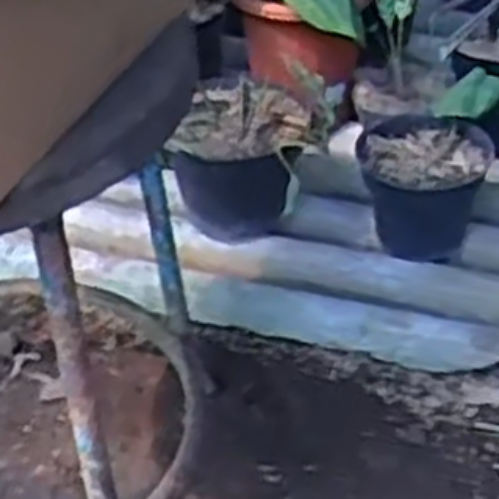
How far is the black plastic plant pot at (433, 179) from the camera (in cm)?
104.1
